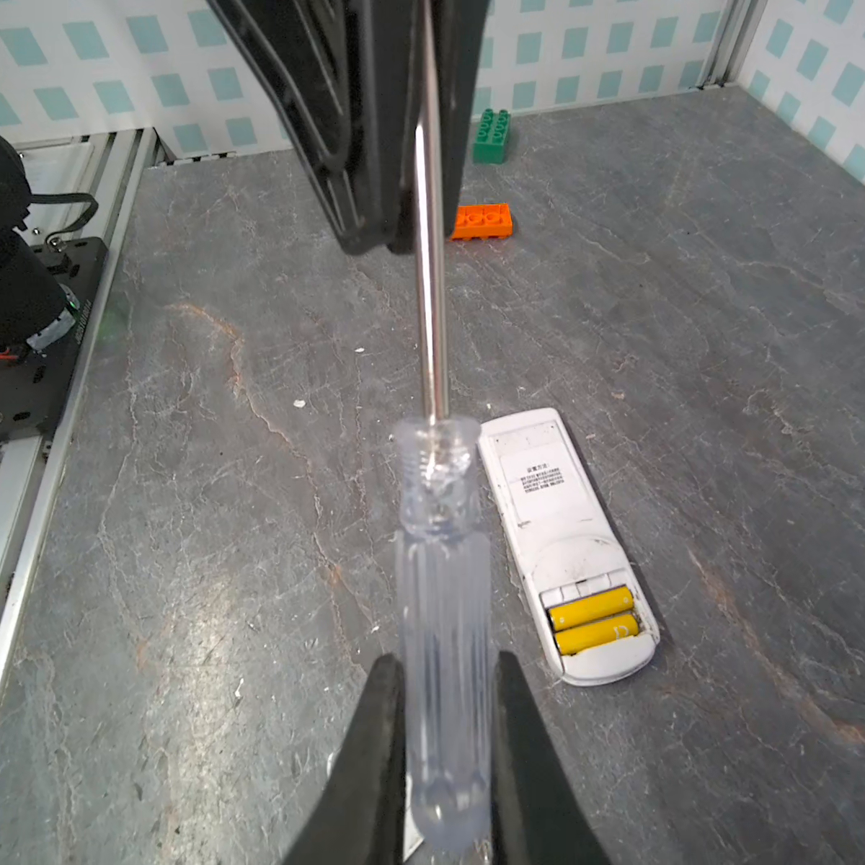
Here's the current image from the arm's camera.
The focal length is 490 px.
Query: If the true camera distance of the orange brick located at (482, 220) were mistakenly recorded as the distance of the yellow battery located at (602, 632), would the recorded value for the yellow battery located at (602, 632) be too high or too low? Return JSON.
Result: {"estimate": "too high"}
Query: Starting a slow upward pan at the bottom of the picture, which would a viewer see before the other: the yellow battery located at (602, 632) or the orange brick located at (482, 220)? Return JSON.
Result: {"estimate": "the yellow battery"}
